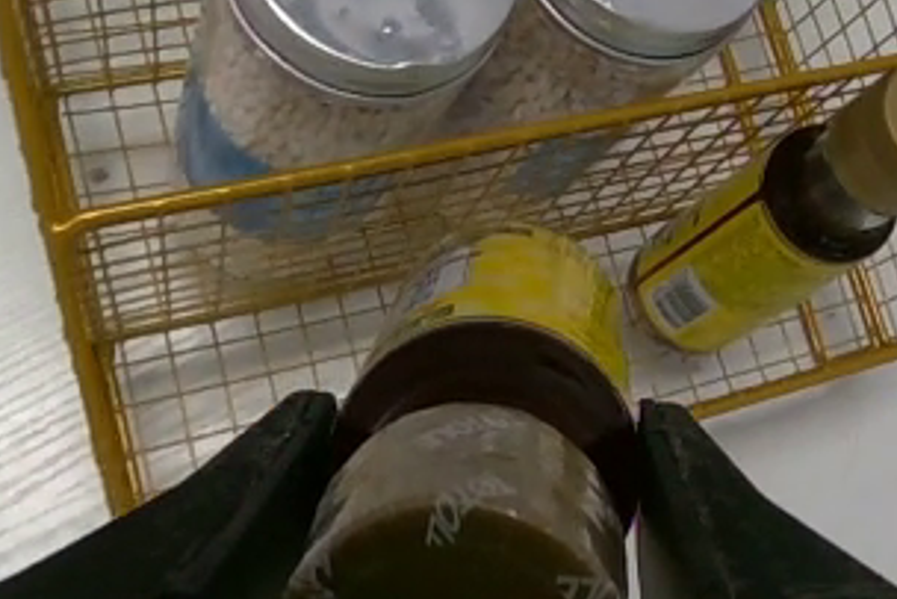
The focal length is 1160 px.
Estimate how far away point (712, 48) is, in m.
0.253
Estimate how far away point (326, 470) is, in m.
0.131
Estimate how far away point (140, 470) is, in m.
0.360
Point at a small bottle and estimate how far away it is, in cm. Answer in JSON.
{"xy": [818, 205], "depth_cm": 27.5}
